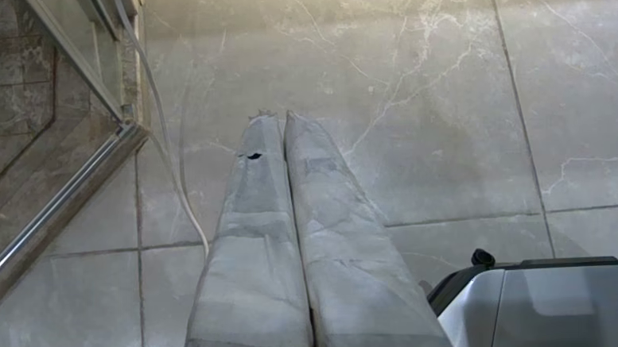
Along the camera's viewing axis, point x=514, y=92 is 0.833 meters out.
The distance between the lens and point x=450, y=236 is 0.771 meters.
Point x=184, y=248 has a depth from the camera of 0.713 meters.
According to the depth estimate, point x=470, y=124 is 0.813 meters from the camera.
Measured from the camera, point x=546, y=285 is 0.514 meters away.
